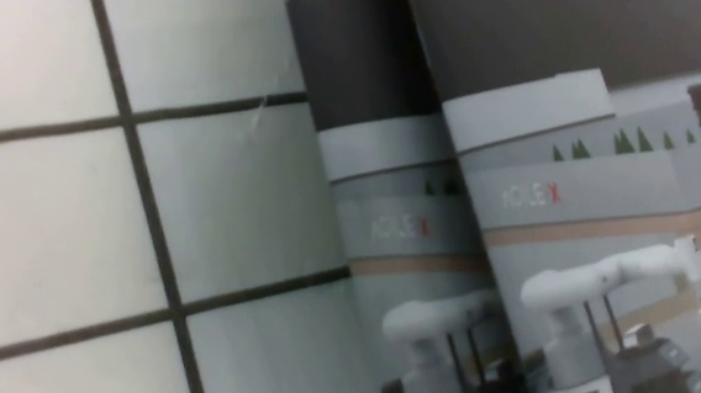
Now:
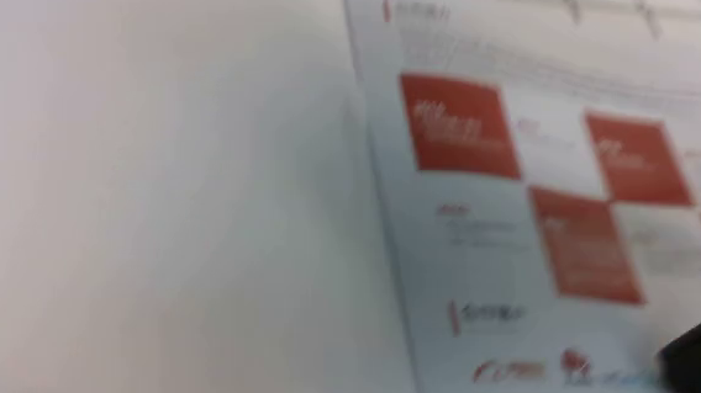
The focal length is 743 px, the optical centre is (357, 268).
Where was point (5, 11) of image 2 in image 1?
out of view
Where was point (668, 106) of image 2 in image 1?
out of view
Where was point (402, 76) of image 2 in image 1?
out of view
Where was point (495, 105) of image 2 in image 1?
out of view
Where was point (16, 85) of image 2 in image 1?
out of view
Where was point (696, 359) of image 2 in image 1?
out of view
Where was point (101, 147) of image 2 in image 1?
out of view
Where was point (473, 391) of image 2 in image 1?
out of view
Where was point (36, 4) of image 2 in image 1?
out of view
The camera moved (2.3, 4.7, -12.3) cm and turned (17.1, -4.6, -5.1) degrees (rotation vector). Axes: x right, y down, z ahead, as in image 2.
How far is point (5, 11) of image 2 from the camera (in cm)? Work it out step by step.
Same point in image 1: out of view, so can't triangulate
Depth by eye ~ 30.5 cm
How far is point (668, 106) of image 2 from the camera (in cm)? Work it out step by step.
Same point in image 1: out of view, so can't triangulate
Depth by eye ~ 41.0 cm
